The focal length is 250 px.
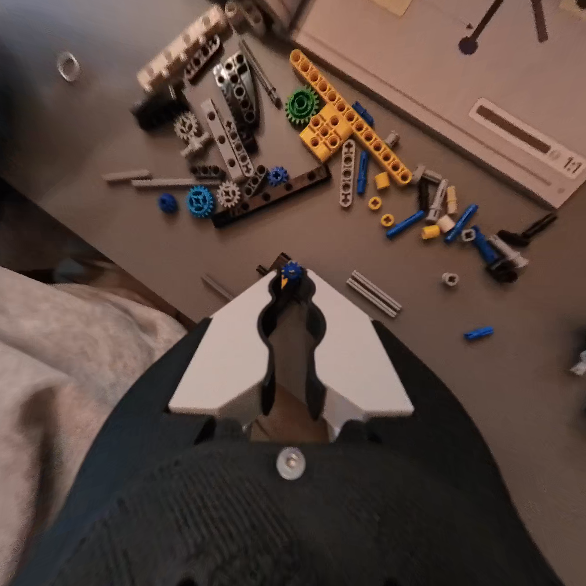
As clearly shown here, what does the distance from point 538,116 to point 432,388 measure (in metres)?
0.165

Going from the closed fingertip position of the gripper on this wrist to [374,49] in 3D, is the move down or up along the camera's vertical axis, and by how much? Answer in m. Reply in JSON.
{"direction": "up", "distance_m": 0.125}

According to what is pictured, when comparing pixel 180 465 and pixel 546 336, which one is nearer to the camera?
pixel 180 465

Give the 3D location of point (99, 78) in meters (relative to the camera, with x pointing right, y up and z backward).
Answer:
(-0.142, 0.156, -0.179)

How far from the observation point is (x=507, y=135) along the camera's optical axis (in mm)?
136

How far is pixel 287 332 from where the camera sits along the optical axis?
185mm

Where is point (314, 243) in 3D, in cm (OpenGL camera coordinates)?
(1.5, 3.5, -17.0)

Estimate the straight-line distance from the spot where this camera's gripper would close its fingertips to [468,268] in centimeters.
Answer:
11.0

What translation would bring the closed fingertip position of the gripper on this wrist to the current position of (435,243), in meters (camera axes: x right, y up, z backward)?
(0.090, 0.017, -0.003)

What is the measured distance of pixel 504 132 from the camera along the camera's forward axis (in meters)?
0.136

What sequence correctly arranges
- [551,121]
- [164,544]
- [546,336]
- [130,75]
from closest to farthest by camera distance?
[164,544] < [551,121] < [546,336] < [130,75]

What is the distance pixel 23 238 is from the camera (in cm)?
24.1

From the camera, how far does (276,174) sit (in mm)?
162

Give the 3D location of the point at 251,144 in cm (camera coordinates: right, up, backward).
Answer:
(-2.8, 9.8, -16.3)

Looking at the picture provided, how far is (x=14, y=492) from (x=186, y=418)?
0.162 meters

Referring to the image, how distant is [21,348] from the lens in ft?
0.588

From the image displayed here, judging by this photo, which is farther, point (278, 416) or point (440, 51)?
point (278, 416)

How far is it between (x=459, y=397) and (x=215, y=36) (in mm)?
287

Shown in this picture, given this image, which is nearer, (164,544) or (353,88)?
(164,544)

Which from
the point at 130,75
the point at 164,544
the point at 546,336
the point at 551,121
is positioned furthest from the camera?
the point at 130,75

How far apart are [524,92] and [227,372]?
0.664ft

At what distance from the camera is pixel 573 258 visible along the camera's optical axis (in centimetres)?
14.3

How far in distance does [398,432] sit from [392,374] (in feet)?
0.058

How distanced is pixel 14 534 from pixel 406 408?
8.19 inches

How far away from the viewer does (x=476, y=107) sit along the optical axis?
0.137 m

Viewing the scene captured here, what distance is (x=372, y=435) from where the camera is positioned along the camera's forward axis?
0.061 metres

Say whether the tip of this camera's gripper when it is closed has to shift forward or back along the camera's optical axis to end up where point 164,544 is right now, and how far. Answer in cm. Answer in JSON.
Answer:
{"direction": "back", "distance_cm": 11.3}
